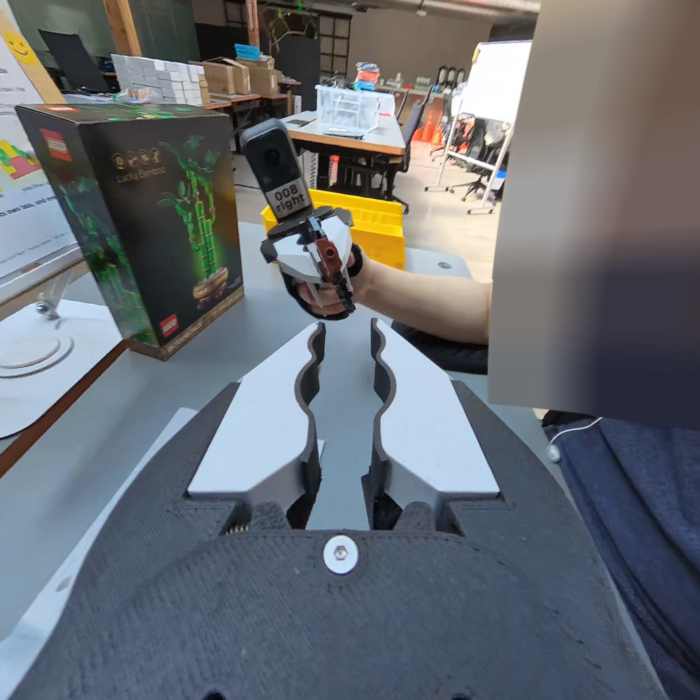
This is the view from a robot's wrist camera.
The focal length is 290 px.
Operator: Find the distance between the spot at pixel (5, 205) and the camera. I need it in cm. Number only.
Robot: 27.4
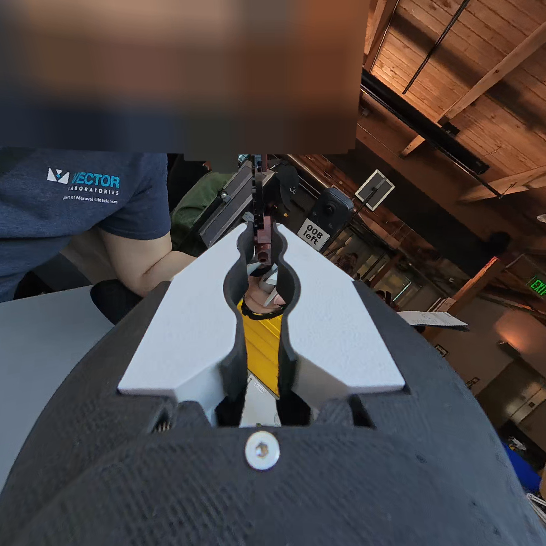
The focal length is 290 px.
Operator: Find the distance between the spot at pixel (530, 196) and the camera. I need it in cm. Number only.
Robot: 398.6
